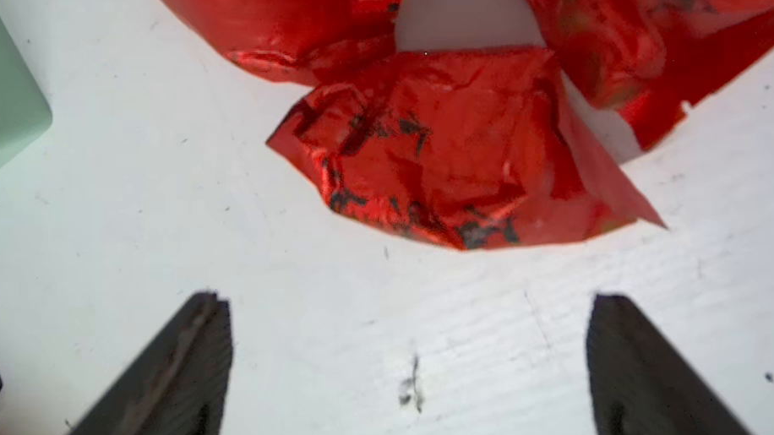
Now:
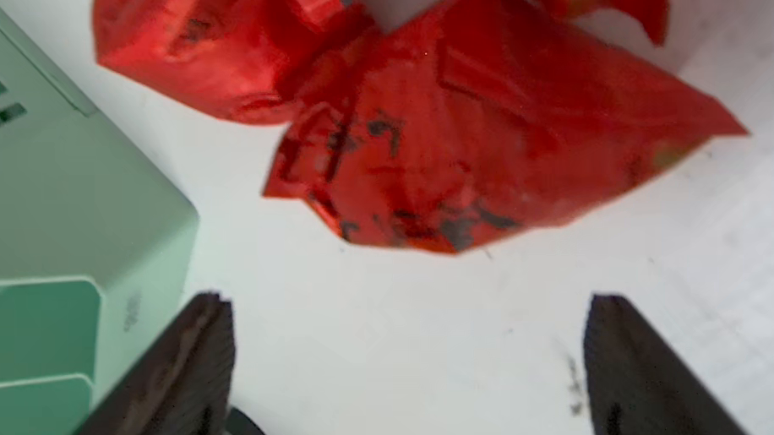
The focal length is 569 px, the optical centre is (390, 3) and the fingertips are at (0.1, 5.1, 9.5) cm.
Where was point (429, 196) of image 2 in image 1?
[452, 198]
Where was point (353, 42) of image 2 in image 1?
[370, 40]
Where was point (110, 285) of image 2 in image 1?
out of view
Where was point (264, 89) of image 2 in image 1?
[287, 49]
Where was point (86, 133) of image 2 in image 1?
out of view
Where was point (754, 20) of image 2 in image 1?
[677, 154]
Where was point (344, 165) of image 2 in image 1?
[368, 146]
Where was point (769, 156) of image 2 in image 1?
[644, 245]
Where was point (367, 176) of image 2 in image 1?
[389, 162]
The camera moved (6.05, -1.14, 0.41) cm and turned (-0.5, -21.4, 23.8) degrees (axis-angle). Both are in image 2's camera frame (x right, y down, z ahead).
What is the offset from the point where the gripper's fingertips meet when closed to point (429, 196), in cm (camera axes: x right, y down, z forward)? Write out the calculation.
In image 1: (452, 198)
Lens distortion: small
Corrected for the turn = (452, 198) rotated by (0.5, 21.4, -23.8) degrees = (770, 125)
Disparity in x = 770 - 429 = 341 px
Pixels from centre = 770 - 390 = 380 px
Depth = (focal length · move right - pixels from centre · move ahead) / disparity = (569 · 6.05 - 380 · 0.41) / 341 = (3442.45 - 155.8) / 341 = 3286.65 / 341 = 9.6 cm
Right of the camera ≈ 0.7 cm
Down from the camera ≈ 3.0 cm
From the fingertips = (right, down, depth) - fingertips = (0.7, 3.0, 9.6) - (0.1, 5.1, 9.5) = (0.6, -2.1, 0.1) cm
Is that point where the fingertips would close? maybe
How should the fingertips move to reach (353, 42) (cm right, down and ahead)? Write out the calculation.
In image 1: (370, 40)
Lens distortion: small
Corrected for the turn = (370, 40) rotated by (0.5, 21.4, -23.8) degrees = (601, -3)
Disparity in x = 601 - 353 = 248 px
Pixels from centre = 601 - 390 = 211 px
Depth = (focal length · move right - pixels from centre · move ahead) / disparity = (569 · 6.05 - 211 · 0.41) / 248 = (3442.45 - 86.51) / 248 = 3355.94 / 248 = 13.5 cm
Right of the camera = (x - centre x) · depth / focal length = (353 - 390) · 13.5 / 569 = -0.9 cm
Down from the camera = (y - centre y) · depth / focal length = (42 - 3) · 13.5 / 569 = 0.9 cm
From the fingertips = (right, down, depth) - fingertips = (-0.9, 0.9, 13.5) - (0.1, 5.1, 9.5) = (-1.0, -4.2, 4.0) cm
Is that point where the fingertips would close? no
